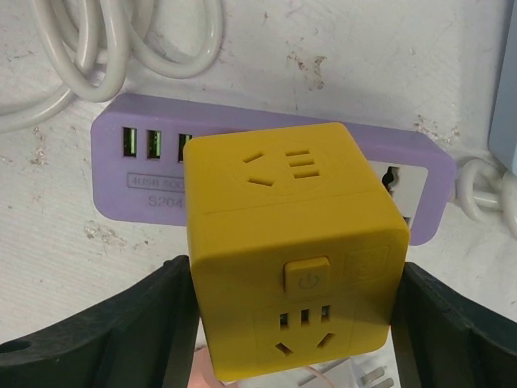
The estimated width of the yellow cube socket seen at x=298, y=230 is 2 in.
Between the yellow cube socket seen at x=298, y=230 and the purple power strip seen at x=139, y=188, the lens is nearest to the yellow cube socket.
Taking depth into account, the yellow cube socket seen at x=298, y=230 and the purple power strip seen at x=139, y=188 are 4 in apart.
